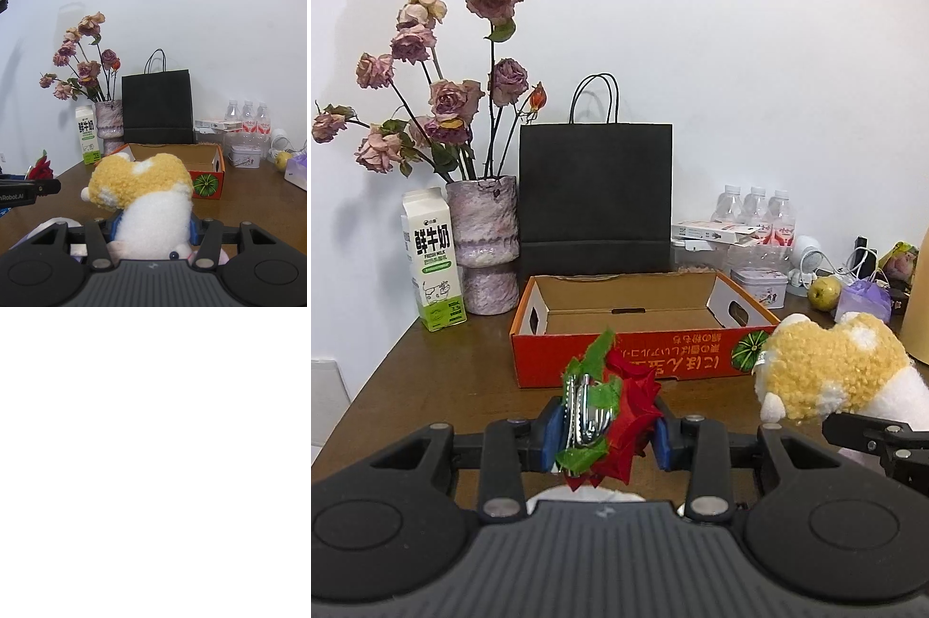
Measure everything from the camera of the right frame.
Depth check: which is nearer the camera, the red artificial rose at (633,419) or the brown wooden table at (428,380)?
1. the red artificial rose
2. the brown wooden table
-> 1.
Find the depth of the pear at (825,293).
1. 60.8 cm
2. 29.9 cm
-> 1.
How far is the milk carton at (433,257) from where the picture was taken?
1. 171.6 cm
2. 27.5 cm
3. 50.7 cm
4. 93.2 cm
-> 3.
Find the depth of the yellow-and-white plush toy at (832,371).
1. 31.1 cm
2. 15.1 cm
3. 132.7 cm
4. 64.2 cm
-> 2.
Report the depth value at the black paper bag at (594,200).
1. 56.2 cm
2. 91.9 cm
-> 1.
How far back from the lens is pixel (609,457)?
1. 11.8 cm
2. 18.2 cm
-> 1.
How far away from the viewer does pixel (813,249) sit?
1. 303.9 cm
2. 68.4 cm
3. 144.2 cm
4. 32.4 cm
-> 2.
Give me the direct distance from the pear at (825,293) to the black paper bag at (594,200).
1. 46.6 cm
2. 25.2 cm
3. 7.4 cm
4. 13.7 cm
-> 1.
